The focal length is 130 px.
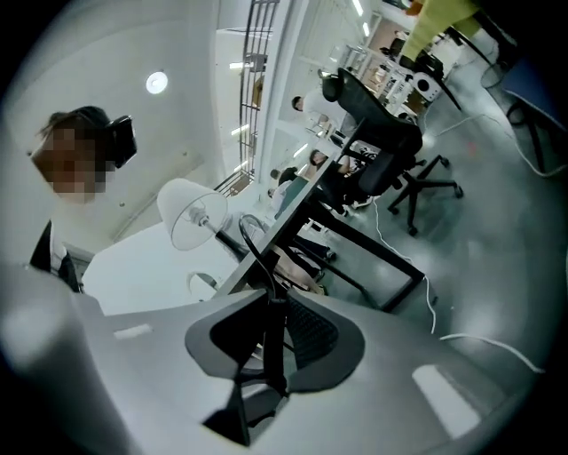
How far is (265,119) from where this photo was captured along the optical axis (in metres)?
2.677

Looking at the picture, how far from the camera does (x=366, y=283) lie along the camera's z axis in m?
0.878

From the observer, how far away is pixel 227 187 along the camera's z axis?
4.891 metres

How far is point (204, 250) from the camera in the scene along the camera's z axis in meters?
2.135

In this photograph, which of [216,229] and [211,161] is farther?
[211,161]

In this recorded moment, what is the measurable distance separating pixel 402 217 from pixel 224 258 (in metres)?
2.429

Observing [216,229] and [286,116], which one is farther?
[286,116]

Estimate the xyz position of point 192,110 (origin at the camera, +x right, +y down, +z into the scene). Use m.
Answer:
(-3.022, -3.885, 3.269)

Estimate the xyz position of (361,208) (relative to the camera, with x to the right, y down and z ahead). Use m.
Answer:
(1.189, -0.235, 1.798)

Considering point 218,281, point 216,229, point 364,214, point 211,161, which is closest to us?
point 216,229

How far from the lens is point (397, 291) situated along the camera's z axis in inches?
22.71

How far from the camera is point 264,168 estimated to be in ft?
13.393

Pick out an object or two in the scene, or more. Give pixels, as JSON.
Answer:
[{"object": "thin black cord", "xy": [246, 238]}]

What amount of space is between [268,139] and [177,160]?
4.030 meters

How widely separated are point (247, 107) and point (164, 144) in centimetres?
327.5

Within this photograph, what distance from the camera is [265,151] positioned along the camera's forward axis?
138.10 inches

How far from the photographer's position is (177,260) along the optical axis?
6.321 ft

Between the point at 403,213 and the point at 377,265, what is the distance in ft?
1.594
